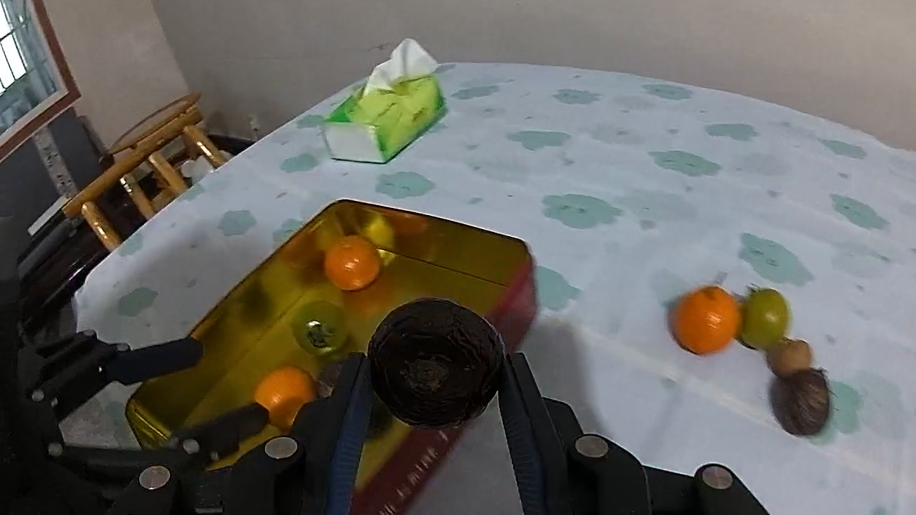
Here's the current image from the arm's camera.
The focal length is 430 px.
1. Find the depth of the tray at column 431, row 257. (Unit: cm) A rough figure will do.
32 cm from the camera.
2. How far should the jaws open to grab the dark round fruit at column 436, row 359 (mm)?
Roughly 37 mm.
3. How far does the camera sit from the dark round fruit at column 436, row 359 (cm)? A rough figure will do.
The dark round fruit at column 436, row 359 sits about 12 cm away.
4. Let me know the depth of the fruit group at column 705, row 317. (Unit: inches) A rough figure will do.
8 in or so.
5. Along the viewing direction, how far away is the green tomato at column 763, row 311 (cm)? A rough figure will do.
Depth: 19 cm.
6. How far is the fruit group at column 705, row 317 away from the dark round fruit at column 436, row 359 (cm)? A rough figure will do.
Around 17 cm, point to point.
